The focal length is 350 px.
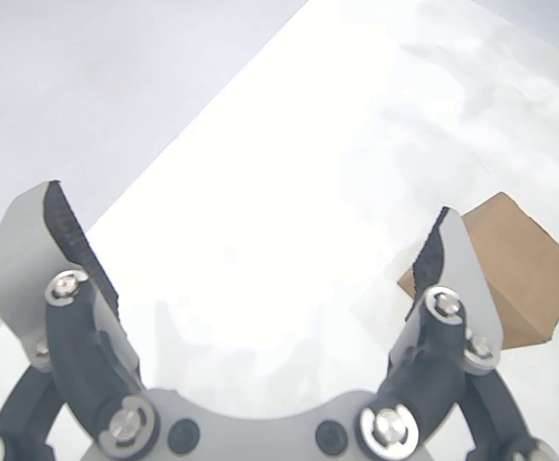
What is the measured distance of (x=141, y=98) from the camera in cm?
108.5

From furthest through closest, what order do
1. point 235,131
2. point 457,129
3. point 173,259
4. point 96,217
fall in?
point 96,217, point 457,129, point 235,131, point 173,259

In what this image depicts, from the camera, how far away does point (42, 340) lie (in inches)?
3.05

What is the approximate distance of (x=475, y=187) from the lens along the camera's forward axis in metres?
0.386

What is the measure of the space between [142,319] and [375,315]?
18.7 centimetres

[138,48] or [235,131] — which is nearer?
[235,131]

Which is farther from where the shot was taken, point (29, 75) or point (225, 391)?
point (29, 75)

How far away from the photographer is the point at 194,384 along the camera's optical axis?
0.819 feet

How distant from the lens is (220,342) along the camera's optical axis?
26.5cm

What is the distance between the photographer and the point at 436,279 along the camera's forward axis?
9.9 centimetres

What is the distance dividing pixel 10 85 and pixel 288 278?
1.241 m

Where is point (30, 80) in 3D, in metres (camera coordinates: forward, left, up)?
(1.035, 0.823, 0.491)

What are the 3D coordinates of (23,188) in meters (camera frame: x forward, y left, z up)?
(0.896, 0.703, 0.113)

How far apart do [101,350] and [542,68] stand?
0.685 meters

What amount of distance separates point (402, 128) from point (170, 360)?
33.7cm

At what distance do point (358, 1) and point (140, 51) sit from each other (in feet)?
3.207

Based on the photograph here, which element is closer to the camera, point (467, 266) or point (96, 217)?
point (467, 266)

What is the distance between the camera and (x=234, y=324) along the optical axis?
27.2 centimetres

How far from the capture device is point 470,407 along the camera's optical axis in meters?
0.085

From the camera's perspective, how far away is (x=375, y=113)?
0.398m

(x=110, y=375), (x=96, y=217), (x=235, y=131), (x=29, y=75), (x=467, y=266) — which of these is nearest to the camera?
(x=110, y=375)

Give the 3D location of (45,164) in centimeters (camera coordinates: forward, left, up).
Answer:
(93.3, 67.0, 18.4)

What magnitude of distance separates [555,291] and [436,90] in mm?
291
